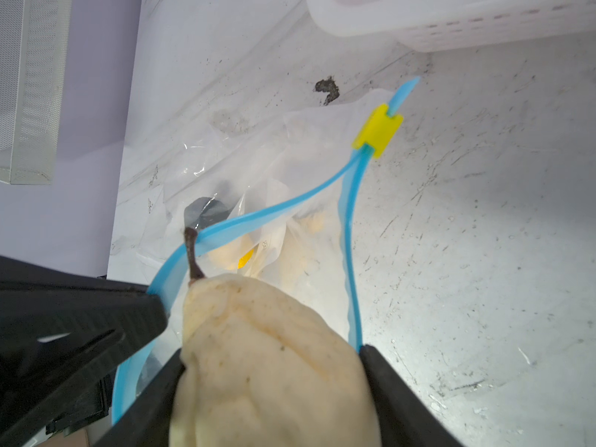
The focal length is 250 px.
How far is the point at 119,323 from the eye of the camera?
8.4 cm

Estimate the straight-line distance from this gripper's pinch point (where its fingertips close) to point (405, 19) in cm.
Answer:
15.1

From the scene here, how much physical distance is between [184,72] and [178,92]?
0.109 feet

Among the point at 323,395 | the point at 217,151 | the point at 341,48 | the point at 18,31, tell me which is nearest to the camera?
the point at 323,395

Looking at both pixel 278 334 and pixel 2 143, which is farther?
pixel 2 143

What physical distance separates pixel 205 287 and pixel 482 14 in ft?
0.486

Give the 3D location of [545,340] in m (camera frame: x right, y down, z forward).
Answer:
(0.151, 0.067, 0.174)

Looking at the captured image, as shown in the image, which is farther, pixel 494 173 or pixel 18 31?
pixel 18 31

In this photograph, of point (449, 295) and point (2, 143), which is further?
point (2, 143)

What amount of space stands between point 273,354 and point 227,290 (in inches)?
1.03

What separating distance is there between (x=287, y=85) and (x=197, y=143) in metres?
0.179

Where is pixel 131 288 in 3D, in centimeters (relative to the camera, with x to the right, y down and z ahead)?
(-6.5, 2.4, 9.3)

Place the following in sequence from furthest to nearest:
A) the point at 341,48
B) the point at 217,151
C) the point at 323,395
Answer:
1. the point at 217,151
2. the point at 341,48
3. the point at 323,395

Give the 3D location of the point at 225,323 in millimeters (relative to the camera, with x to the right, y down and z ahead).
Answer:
(-23, 29, 77)

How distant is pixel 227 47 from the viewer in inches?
13.57

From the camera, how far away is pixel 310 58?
0.882 feet

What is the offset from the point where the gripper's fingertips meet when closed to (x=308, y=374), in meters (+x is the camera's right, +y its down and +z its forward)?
(0.013, -0.009, -0.024)

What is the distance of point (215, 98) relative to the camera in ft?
1.178

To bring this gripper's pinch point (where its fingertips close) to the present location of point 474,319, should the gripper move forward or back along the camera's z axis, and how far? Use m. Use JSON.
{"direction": "forward", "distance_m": 0.097}

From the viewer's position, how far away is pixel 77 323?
3.01 inches

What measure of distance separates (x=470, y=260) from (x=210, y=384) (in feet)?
0.636

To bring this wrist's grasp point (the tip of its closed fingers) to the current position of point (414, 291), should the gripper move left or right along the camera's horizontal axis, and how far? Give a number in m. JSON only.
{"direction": "right", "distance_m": 0.102}

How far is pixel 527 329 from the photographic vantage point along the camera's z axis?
178 millimetres

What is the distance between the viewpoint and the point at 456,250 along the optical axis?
199mm

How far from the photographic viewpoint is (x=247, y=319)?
79 mm

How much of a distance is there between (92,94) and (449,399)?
0.760 m

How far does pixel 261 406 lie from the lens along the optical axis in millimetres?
64
